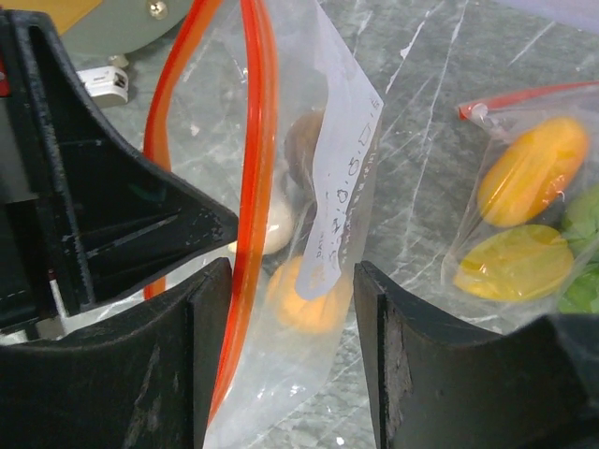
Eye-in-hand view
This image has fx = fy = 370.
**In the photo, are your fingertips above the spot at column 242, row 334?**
Yes.

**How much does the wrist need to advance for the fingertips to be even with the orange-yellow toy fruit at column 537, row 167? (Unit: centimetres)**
Around 14.2cm to go.

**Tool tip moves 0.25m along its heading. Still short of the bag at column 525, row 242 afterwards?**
No.

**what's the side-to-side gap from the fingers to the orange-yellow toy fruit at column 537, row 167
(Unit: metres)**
That's 0.192m to the right.

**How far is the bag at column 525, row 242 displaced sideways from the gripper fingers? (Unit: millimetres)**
About 188mm to the right, I think.

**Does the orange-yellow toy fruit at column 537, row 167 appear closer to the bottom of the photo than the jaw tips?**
No.

